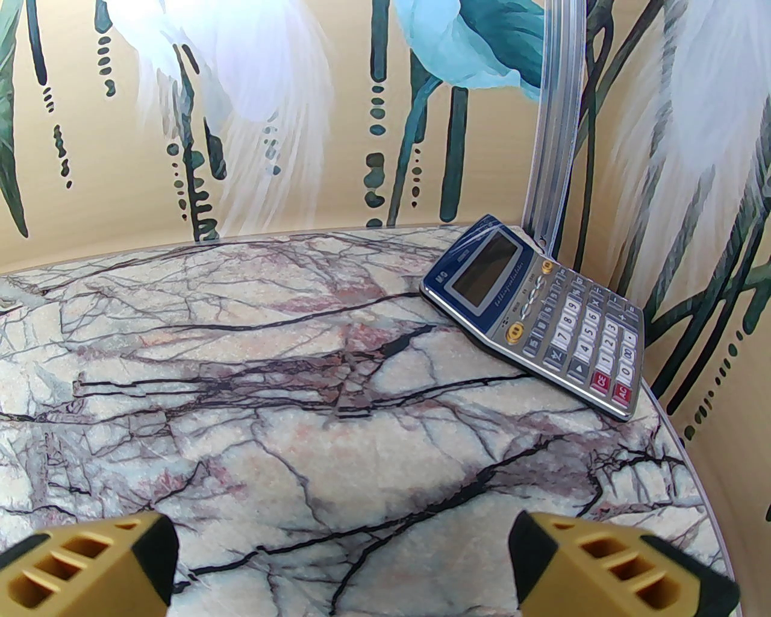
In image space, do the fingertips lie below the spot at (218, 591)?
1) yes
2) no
2
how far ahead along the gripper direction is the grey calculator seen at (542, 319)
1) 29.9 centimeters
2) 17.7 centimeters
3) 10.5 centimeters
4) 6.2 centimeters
2
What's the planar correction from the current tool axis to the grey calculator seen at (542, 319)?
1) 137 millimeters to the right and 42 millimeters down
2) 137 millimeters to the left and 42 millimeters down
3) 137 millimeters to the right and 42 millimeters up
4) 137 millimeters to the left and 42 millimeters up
1
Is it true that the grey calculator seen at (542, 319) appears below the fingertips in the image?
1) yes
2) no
2
